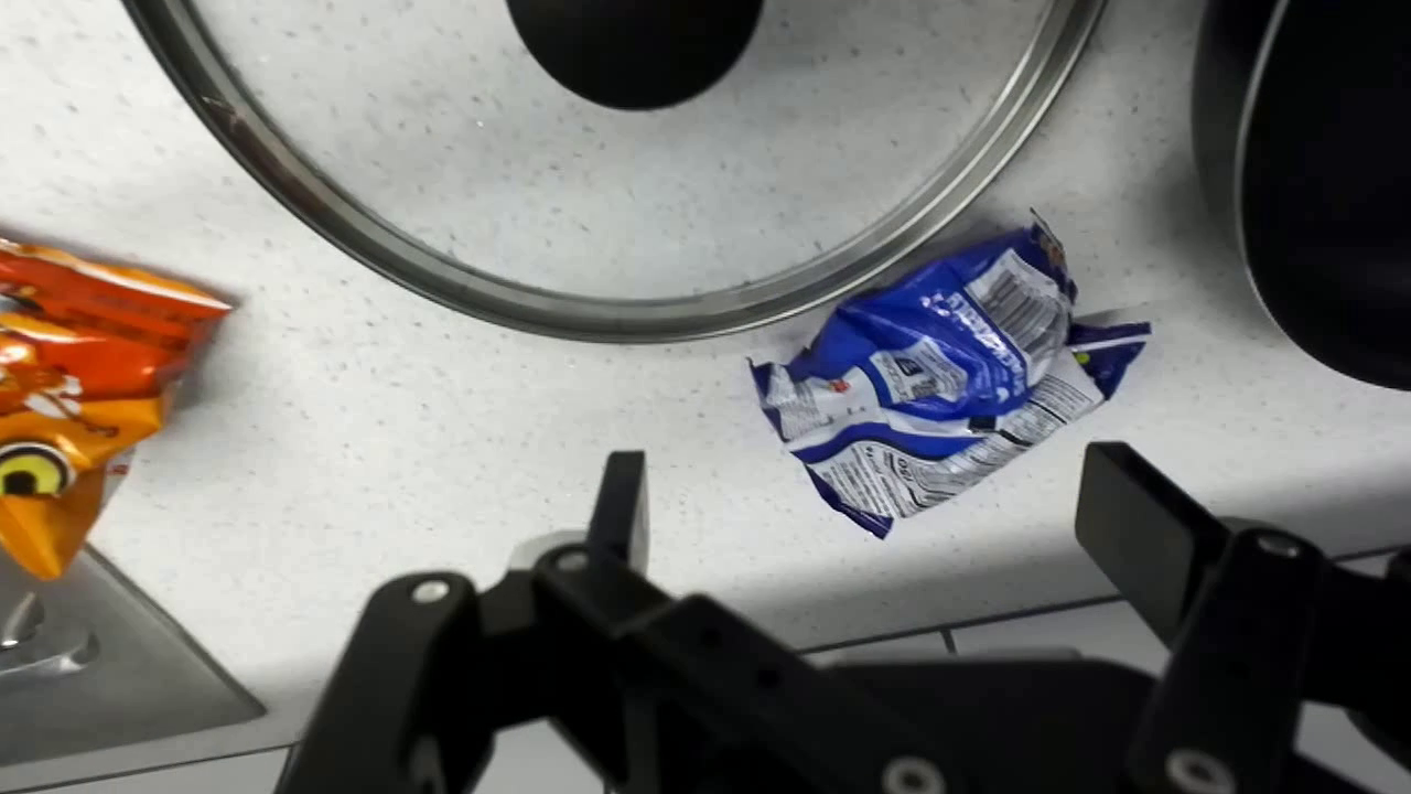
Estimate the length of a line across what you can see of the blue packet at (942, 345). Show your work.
Physical size ≈ 8.3 cm
Edges: (901, 279), (1013, 459)
Apparent size = √((1013 − 901)² + (459 − 279)²) = 212 px
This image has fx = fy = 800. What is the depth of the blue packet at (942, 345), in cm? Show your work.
Distance = focal length × physical size / apparent size = 800 × 8.3 / 212 = 31.3 cm
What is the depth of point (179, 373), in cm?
29.2
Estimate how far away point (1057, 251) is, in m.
0.260
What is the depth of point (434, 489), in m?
0.367
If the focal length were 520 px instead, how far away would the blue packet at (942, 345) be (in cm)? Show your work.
Distance = focal length × physical size / apparent size = 520 × 8.3 / 212 = 20.4 cm
